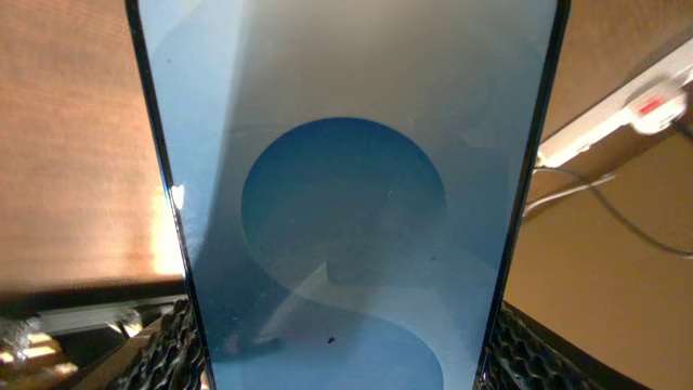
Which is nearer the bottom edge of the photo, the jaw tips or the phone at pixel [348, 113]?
The jaw tips.

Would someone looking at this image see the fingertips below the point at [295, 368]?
No.

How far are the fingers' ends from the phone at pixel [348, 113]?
2.2 in.

